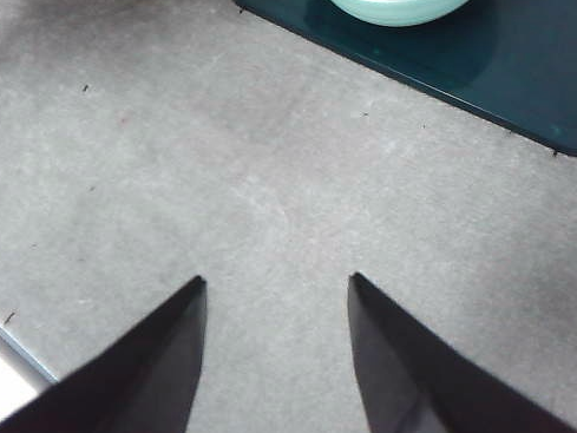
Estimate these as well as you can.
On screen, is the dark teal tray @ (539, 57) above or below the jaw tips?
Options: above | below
above
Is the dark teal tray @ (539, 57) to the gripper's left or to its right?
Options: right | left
right
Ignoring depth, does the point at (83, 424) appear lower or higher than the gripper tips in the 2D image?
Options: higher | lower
lower
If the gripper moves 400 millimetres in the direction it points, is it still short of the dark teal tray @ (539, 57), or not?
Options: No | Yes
No
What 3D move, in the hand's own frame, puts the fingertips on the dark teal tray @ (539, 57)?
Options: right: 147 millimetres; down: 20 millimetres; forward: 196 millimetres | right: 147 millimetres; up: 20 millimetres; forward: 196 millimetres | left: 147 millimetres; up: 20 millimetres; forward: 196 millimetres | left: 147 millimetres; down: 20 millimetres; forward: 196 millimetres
right: 147 millimetres; up: 20 millimetres; forward: 196 millimetres
